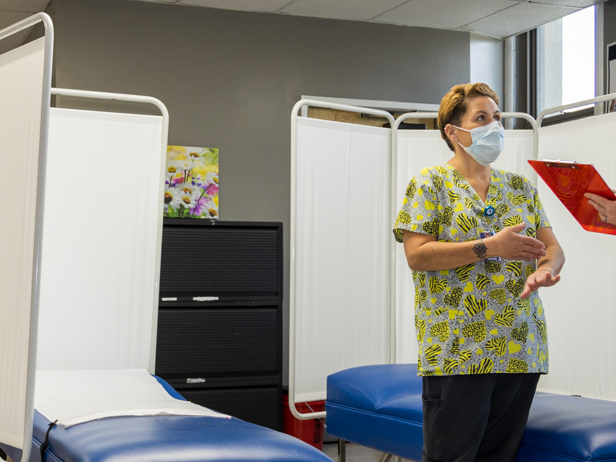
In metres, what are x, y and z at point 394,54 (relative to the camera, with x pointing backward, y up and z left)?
(-6.40, 1.10, -0.53)

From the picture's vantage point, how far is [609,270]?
389 cm

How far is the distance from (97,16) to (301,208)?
232 cm

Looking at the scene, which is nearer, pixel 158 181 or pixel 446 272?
pixel 446 272

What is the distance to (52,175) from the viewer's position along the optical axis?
3.65m

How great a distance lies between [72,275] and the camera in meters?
3.69

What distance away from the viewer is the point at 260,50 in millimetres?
6079

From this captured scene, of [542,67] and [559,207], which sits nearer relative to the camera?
[559,207]

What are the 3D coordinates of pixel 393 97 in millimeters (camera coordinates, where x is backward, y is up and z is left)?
(-6353, 822, -525)

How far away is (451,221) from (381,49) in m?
3.80

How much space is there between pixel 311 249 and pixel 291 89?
2.33 m

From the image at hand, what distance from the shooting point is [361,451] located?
18.6 ft

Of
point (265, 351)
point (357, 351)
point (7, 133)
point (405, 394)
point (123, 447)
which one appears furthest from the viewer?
point (265, 351)

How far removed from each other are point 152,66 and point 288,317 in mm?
1638

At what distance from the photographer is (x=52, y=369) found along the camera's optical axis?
363 cm

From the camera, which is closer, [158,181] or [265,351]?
[158,181]

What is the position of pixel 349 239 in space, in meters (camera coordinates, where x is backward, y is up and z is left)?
(-4.14, -0.04, -0.17)

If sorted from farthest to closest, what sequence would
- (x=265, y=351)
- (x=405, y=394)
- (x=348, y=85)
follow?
(x=348, y=85) → (x=265, y=351) → (x=405, y=394)

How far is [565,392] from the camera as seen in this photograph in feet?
13.1

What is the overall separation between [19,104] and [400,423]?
63.1 inches

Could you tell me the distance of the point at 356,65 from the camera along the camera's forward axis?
6307 mm

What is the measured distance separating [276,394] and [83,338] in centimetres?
157

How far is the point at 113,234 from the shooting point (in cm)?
376
